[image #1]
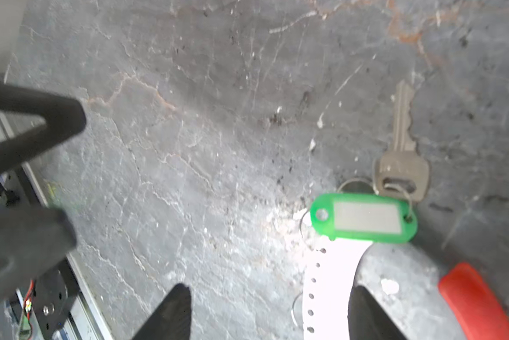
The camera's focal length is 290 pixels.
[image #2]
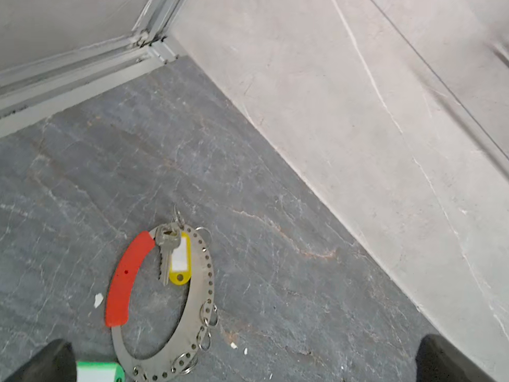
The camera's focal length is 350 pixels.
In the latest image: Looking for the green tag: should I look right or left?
Left.
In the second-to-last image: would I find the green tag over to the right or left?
Right.
